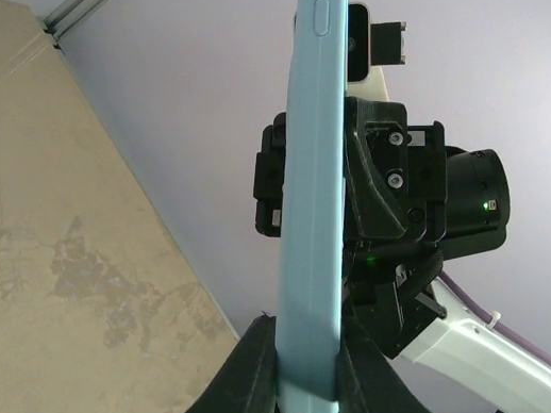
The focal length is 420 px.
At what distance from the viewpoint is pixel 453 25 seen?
1.914ft

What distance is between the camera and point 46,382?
0.43m

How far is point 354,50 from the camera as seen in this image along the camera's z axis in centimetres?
22.3

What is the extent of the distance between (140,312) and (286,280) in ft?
1.78

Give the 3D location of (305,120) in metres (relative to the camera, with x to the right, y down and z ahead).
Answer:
(0.006, -0.017, 0.082)

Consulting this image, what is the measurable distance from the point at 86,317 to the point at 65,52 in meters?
0.50

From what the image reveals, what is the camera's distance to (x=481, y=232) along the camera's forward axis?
0.919 feet

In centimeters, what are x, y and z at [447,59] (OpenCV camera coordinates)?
(25.7, -22.0, 59.7)

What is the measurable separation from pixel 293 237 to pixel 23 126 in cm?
58.8

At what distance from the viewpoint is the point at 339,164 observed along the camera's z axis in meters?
0.08

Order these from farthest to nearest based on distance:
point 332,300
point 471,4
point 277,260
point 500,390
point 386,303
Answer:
point 277,260 > point 471,4 > point 500,390 > point 386,303 > point 332,300

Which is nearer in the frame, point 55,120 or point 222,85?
point 55,120

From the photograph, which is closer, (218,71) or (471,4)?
(471,4)

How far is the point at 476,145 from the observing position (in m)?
0.62

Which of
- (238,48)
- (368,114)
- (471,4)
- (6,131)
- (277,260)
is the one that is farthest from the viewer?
(277,260)

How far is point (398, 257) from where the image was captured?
296 millimetres

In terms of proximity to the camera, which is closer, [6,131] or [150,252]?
[6,131]

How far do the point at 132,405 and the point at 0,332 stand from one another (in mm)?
168

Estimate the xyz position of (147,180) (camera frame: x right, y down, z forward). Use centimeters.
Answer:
(-23.3, -4.8, 77.2)

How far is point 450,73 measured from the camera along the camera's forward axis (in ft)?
1.97

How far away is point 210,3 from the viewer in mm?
667

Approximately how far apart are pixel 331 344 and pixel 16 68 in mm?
670

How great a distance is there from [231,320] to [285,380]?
2.462ft
